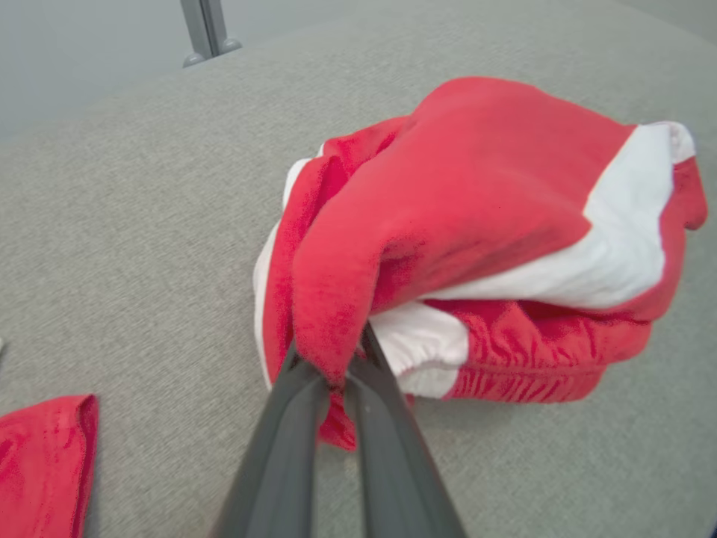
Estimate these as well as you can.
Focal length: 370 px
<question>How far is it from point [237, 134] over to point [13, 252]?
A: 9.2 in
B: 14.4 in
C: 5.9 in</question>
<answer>C: 5.9 in</answer>
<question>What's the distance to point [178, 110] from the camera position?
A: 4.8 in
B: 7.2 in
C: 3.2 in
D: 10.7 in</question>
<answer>D: 10.7 in</answer>
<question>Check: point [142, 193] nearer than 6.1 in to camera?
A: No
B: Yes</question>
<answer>A: No</answer>
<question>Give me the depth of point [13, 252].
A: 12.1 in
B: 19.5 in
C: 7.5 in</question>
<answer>C: 7.5 in</answer>
